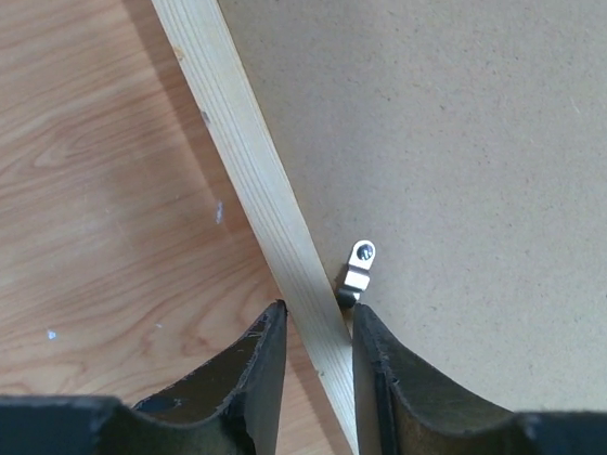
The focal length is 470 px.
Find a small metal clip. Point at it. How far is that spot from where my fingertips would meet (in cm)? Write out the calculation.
Where the fingertips would meet: at (318, 313), depth ~ 14.9 cm
Small metal clip: at (353, 282), depth ~ 16.4 cm
Forward = object depth - fingertip depth = 16.4 - 14.9 = 1.5 cm
Right of the fingertips ~ 1.2 cm
Down from the fingertips ~ -0.9 cm
Total distance = sqrt(forward**2 + right**2 + down**2) = sqrt(1.5**2 + 1.2**2 + (-0.9)**2) = 2.1 cm
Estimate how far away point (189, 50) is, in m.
0.120
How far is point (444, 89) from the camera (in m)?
0.151
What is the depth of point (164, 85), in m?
0.130
